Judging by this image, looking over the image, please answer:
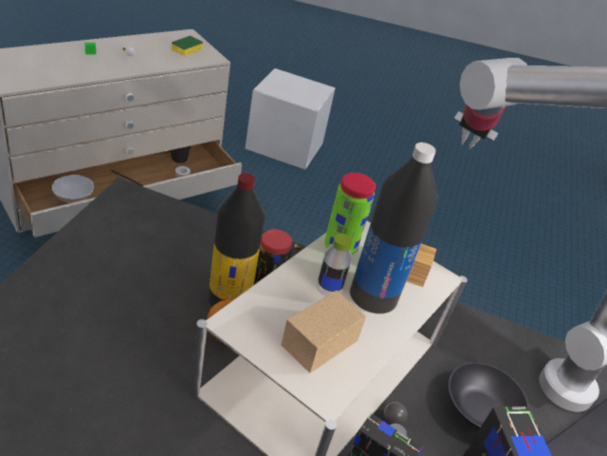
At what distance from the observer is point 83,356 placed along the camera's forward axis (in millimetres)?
1133

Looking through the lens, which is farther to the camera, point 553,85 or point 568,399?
point 568,399

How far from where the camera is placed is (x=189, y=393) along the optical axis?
1112 millimetres

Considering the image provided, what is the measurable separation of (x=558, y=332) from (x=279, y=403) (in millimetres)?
1571

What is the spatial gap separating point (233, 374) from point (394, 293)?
13.40 inches

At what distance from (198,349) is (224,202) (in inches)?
10.74

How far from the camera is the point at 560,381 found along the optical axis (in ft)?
4.066

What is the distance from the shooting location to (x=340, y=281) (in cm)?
106.5

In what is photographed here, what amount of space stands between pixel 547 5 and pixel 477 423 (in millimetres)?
3840

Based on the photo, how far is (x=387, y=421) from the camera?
112.0cm

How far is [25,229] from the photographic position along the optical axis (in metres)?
2.235

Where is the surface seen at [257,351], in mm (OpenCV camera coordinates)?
(-71, 192, 967)

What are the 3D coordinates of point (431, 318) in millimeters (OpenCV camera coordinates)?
(278, 198, 1361)

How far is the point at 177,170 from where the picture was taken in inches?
96.70

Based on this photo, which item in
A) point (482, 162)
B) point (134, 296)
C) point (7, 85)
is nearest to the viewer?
point (134, 296)

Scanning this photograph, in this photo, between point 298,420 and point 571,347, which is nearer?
point 298,420

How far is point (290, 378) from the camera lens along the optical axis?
3.084 ft
